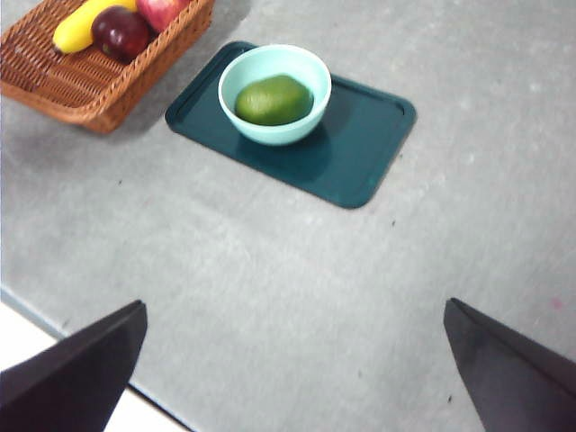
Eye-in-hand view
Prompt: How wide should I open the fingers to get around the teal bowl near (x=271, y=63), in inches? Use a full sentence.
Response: The teal bowl near (x=271, y=63) has a width of 4.6 inches.

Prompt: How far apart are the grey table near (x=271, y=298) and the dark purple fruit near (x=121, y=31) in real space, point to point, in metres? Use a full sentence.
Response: The distance separating the grey table near (x=271, y=298) and the dark purple fruit near (x=121, y=31) is roughly 0.358 metres.

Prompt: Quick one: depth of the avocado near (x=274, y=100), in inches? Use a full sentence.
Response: In this image, the depth of the avocado near (x=274, y=100) is roughly 16.8 inches.

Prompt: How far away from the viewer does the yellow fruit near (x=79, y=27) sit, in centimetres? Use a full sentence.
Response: From the lens, the yellow fruit near (x=79, y=27) is about 50.1 centimetres away.

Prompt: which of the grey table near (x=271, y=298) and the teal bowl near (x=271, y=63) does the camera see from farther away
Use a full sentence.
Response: For the grey table near (x=271, y=298) versus the teal bowl near (x=271, y=63), the deeper object is the teal bowl.

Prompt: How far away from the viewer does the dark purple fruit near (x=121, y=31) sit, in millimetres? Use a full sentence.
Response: The range from the camera to the dark purple fruit near (x=121, y=31) is 478 millimetres.

